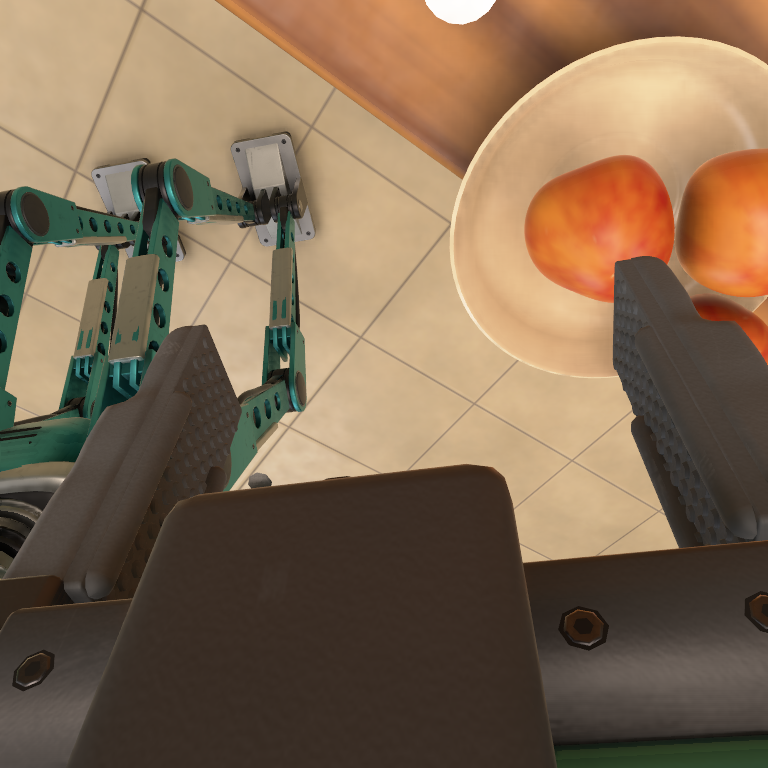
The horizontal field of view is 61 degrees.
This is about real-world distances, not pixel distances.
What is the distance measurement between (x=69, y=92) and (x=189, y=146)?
0.724ft

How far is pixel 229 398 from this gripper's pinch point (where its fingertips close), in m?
0.048

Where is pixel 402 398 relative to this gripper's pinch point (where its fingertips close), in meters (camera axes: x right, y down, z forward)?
(0.038, 0.045, 1.415)

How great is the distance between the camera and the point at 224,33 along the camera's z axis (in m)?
1.104

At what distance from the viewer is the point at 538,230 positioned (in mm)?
284

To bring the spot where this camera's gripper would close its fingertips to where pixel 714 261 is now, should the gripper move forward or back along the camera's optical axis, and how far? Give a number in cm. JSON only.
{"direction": "forward", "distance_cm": 11.8}

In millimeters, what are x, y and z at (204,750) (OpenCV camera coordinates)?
(-11, 23, 40)

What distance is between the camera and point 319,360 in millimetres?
1509

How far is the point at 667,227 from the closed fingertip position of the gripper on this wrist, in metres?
0.167

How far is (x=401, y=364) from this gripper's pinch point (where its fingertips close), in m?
1.355

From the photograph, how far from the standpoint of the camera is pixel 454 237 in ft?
1.081

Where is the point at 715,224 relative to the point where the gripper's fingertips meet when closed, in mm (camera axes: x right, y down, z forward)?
(132, -57, 113)

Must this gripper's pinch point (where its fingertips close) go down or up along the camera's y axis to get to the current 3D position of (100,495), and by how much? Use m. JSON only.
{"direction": "down", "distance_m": 0.029}

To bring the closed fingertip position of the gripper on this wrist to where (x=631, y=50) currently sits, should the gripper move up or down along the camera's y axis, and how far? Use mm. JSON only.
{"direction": "up", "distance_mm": 133}

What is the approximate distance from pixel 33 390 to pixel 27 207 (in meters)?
0.876

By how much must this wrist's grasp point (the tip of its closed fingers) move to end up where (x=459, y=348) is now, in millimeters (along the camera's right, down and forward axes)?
(166, -71, 1325)

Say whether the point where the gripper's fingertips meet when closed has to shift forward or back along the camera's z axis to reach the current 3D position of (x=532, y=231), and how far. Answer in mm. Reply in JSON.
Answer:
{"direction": "forward", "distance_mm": 131}

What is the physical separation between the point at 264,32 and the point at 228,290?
1113 mm

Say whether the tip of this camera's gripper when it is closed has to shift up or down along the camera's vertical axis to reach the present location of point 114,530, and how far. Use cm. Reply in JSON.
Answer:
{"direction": "down", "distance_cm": 3.4}

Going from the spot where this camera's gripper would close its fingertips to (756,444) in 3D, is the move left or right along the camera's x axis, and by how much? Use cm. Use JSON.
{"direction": "right", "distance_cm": 4.6}
